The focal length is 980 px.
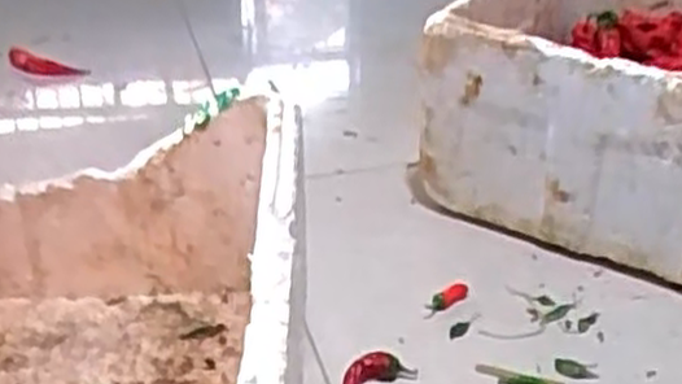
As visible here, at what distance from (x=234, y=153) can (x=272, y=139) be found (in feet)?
0.26

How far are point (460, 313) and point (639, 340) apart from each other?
19.7cm

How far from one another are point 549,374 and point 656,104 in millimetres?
333

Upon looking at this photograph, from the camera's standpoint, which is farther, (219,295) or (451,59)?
(451,59)

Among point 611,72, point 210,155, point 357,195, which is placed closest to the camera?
point 210,155

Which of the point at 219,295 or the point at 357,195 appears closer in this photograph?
the point at 219,295

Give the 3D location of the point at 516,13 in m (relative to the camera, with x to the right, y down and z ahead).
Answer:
(0.268, -0.272, 1.489)

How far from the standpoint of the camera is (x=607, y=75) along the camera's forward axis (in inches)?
43.16

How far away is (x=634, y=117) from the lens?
1105 mm

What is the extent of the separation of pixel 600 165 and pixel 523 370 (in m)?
0.28

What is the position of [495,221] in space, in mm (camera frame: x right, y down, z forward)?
(194, 36, 1217)

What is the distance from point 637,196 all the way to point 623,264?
0.291 feet

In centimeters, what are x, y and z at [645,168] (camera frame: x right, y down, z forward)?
(34.8, -2.8, 109.9)

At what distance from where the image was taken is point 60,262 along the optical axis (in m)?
1.07

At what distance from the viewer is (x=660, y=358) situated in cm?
101.0

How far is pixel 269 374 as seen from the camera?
0.62 meters

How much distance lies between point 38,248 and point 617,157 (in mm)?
642

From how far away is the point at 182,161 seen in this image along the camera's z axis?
3.293 feet

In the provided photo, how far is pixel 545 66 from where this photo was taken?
1.13 metres

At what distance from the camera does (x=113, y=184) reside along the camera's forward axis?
1014 millimetres

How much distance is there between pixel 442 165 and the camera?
4.074 ft

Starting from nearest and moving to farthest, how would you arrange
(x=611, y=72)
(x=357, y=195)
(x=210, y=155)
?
(x=210, y=155) → (x=611, y=72) → (x=357, y=195)
